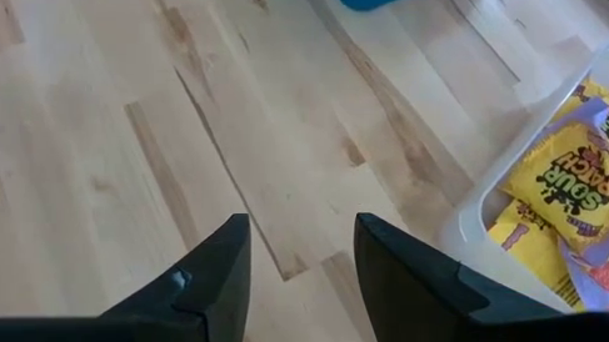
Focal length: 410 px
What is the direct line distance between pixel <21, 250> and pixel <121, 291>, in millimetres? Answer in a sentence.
Pixel <21, 250> and pixel <121, 291> sit about 66 mm from each other.
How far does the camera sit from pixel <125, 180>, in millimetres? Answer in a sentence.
The estimated depth of pixel <125, 180> from the camera is 255 mm.
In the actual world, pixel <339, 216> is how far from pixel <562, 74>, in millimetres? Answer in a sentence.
Going straight from pixel <339, 216> to pixel <562, 74> covers 217 mm.
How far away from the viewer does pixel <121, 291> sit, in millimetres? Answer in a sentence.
The distance between the camera and pixel <121, 291> comes out to 233 mm.
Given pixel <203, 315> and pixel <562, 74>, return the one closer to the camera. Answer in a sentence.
For pixel <203, 315> versus pixel <562, 74>, closer to the camera is pixel <203, 315>.
